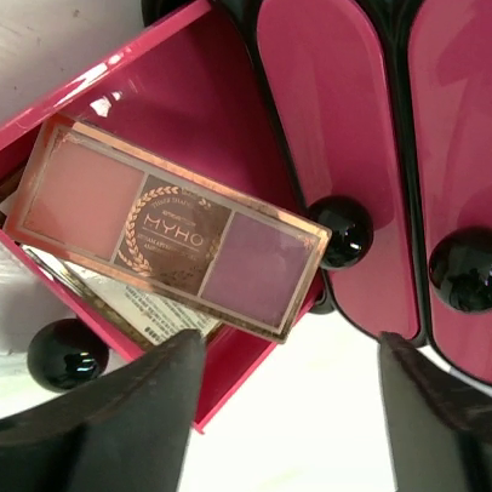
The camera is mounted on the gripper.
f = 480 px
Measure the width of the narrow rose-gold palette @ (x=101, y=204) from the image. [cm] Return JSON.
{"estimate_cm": 4.5}
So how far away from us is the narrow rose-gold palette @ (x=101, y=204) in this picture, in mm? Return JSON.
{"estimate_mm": 165}
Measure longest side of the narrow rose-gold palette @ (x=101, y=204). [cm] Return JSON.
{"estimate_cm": 10.4}
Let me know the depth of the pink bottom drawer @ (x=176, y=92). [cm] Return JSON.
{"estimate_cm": 21.1}
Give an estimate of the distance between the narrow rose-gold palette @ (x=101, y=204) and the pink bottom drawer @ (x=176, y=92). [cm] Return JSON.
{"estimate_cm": 7.5}
